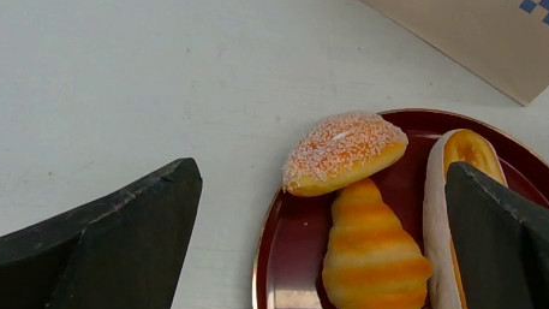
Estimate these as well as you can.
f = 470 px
Considering only the vertical axis of the image, is the bun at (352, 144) down or up from the croissant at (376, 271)?
Answer: up
Would the robot find the bun too wide for its fingers, which open to 5 inches? Yes or no?
Answer: No.
Camera stays still; the croissant moves. Right or left to be horizontally centred?
Answer: left
